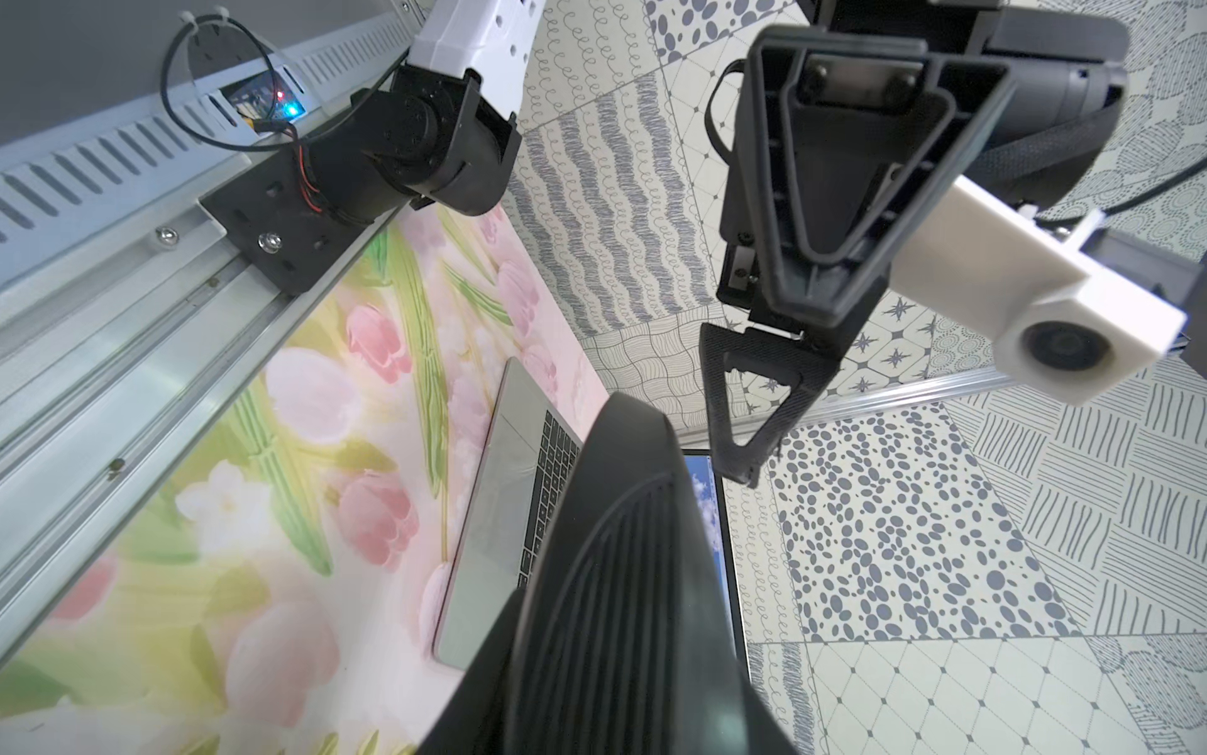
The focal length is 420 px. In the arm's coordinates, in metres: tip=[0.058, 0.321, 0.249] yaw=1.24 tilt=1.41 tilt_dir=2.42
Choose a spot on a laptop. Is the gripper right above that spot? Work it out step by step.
Laptop: at (530, 454)
Going straight down, the gripper lands at: (46, 657)
Error right in the image: about 0.296 m
Error up in the image: about 0.229 m
Image right, in the arm's axes = (cos(yaw), sin(yaw)) = (cos(1.24), sin(1.24)) = (0.325, 0.946)
Image up, in the arm's axes = (-sin(yaw), cos(yaw)) = (-0.946, 0.325)
Move = error right * image right + error up * image up = 0.296 * (0.325, 0.946) + 0.229 * (-0.946, 0.325) = (-0.120, 0.354) m
New position = tip + move = (0.058, 0.321) + (-0.120, 0.354) = (-0.062, 0.675) m
Distance to move = sqrt((-0.120)^2 + 0.354^2) = 0.374 m
Lined up (within 0.02 m)? 0.374 >= 0.02, so no
